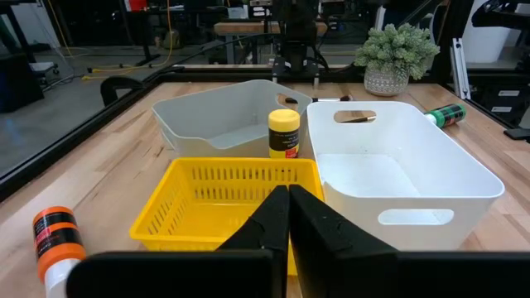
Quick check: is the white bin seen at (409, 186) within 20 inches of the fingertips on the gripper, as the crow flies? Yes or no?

Yes

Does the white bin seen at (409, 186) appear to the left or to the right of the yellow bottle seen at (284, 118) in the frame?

Right

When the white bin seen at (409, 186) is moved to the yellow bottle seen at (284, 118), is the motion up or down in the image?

Up

